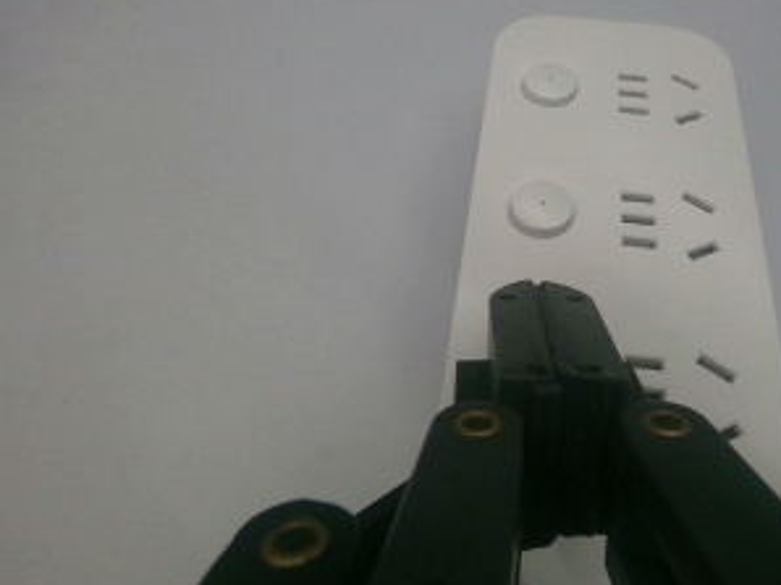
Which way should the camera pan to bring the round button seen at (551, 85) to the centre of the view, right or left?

Right.

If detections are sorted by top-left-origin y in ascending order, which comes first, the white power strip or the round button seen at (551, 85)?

The round button.

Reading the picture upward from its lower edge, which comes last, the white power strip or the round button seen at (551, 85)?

The round button.

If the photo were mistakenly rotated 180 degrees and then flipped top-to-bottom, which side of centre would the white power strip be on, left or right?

Left.

